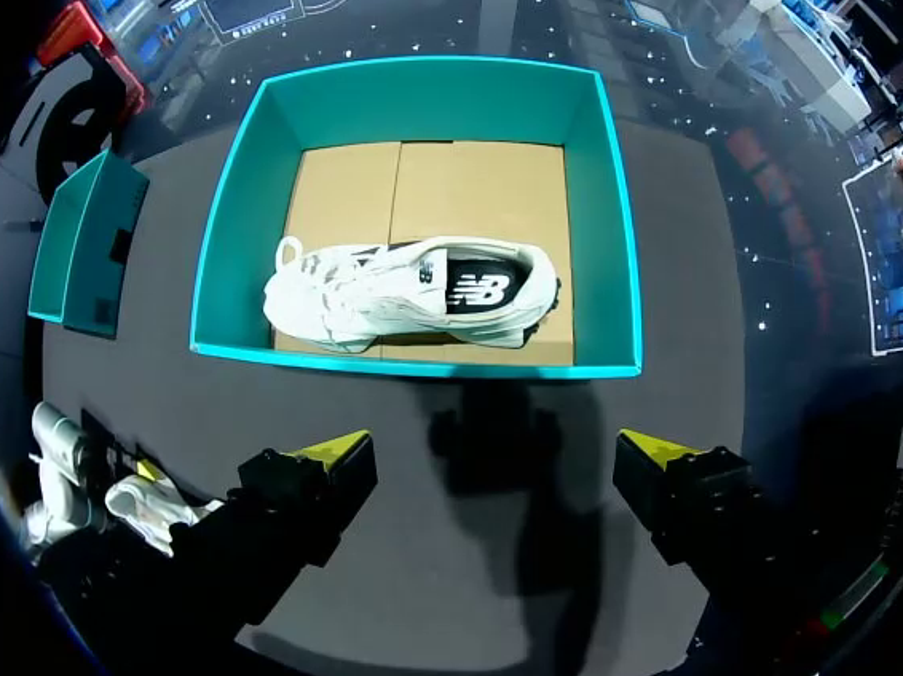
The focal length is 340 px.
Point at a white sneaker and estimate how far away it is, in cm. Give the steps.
Pixel: (410, 290)
Edge pixels: (411, 243), (412, 334)
Size in pixels = sqrt((412 - 411)^2 + (334 - 243)^2) = 91 px
Physical size: about 7.3 cm
Distance = focal length * physical size / size in pixels = 340 * 7.3 / 91 = 27.3 cm
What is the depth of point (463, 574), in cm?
31.8
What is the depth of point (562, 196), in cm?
39.2
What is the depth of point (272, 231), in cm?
33.1
